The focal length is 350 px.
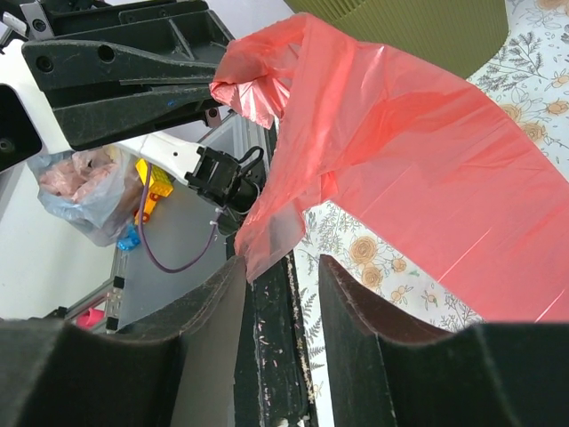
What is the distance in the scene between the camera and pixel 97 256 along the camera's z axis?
231.2 cm

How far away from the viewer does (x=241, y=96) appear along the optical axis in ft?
0.49

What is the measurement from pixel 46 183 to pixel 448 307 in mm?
920

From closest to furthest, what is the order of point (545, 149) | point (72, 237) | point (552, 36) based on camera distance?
point (545, 149) → point (552, 36) → point (72, 237)

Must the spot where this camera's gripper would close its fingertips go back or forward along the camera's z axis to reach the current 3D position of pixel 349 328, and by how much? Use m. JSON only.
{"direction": "back", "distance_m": 0.069}

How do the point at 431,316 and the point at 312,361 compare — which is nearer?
the point at 431,316

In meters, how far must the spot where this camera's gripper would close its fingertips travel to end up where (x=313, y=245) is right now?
0.39

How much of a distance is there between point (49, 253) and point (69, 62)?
235.7 cm

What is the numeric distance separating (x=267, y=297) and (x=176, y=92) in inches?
17.10

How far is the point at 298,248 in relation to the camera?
0.55 meters

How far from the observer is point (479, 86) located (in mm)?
463

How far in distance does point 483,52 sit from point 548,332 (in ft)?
1.76

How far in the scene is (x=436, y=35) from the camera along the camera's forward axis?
41.6 centimetres

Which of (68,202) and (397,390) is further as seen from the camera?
(68,202)

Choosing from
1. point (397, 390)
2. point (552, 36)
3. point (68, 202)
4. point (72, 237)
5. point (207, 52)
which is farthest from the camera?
point (72, 237)

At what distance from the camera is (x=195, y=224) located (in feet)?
2.58

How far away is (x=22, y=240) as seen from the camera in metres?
2.01

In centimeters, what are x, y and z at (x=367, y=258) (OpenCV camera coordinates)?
(11.1, 5.5, 46.9)

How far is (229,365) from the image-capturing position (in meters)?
0.11

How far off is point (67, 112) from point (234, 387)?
46.2 cm

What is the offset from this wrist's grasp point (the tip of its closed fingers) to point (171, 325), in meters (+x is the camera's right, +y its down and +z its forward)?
(-0.023, 0.004, -0.073)

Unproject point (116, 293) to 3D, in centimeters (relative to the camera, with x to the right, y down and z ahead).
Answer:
(-42.6, 19.2, 88.0)

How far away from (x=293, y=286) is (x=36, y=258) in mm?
2118

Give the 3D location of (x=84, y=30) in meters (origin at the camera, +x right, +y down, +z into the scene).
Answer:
(-0.113, -0.105, 0.195)

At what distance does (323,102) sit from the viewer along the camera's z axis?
13.9cm

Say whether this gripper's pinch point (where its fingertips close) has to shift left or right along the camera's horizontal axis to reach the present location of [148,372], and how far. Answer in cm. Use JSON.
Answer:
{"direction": "left", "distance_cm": 1.8}

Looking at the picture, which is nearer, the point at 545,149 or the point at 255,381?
the point at 545,149
